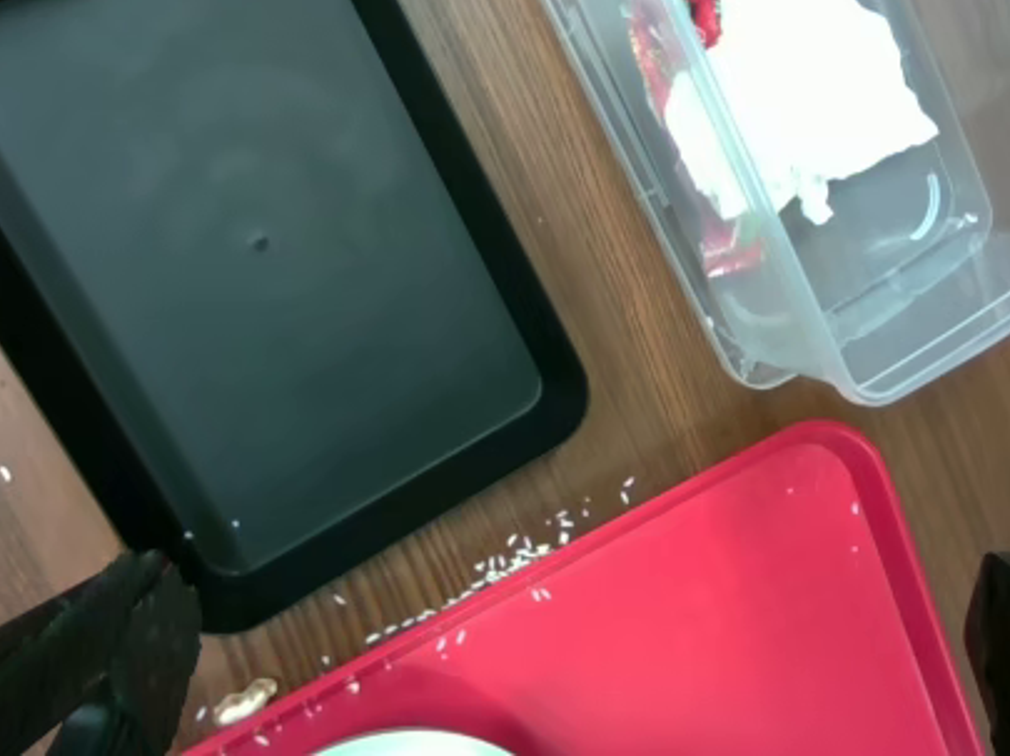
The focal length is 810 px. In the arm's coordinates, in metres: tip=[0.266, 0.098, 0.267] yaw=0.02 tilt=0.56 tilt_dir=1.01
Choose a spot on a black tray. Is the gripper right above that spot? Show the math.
Black tray: at (128, 71)
Spot straight below the gripper: (376, 386)
Error right in the image ≈ -0.100 m
Error up in the image ≈ 0.130 m
Image right, in the arm's axes = (cos(yaw), sin(yaw)) = (cos(0.02), sin(0.02)) = (1.000, 0.020)
Image up, in the arm's axes = (-sin(yaw), cos(yaw)) = (-0.020, 1.000)
Move = error right · image right + error up · image up = -0.100 · (1.000, 0.020) + 0.130 · (-0.020, 1.000) = (-0.103, 0.128) m
Goal = tip + move = (0.266, 0.098) + (-0.103, 0.128) = (0.163, 0.226) m
Distance to move = √((-0.103)² + 0.128²) = 0.164 m
Lined up (within 0.02 m)? 0.164 ≥ 0.02, so no
